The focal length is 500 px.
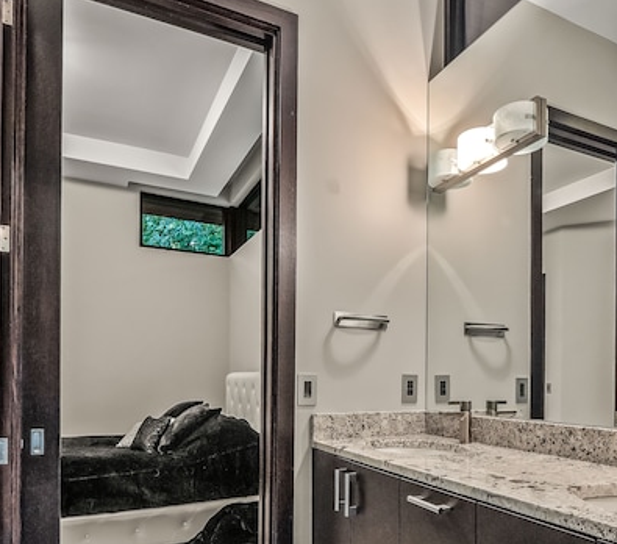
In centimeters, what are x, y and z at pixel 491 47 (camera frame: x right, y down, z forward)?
(78, -94, 230)

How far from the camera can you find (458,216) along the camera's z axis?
229 centimetres

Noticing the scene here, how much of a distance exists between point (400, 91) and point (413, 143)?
0.23m

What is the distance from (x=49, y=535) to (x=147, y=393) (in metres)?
3.26

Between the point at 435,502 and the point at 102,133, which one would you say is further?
the point at 102,133

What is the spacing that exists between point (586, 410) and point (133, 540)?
2.56 m

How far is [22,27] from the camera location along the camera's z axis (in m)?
1.67

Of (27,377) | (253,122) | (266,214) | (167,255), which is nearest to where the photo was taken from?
(27,377)

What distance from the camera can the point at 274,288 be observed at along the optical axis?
194 cm

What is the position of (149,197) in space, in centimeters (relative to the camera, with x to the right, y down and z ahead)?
(-158, -70, 506)

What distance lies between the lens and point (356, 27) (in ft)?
7.52

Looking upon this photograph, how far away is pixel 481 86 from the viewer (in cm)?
228

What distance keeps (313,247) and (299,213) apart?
0.15 m

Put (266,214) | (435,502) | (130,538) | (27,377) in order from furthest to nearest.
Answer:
(130,538), (266,214), (27,377), (435,502)

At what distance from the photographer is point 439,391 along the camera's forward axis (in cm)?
220

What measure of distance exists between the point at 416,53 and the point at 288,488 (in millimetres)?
1994

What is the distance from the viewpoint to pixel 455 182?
2.30m

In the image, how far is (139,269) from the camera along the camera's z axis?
487 centimetres

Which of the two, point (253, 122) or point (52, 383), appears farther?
point (253, 122)

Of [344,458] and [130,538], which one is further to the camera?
[130,538]

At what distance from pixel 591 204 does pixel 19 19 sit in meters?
1.96

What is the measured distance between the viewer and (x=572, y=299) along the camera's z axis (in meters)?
1.81

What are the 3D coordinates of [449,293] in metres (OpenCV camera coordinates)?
(0.62, 0.11, 2.25)
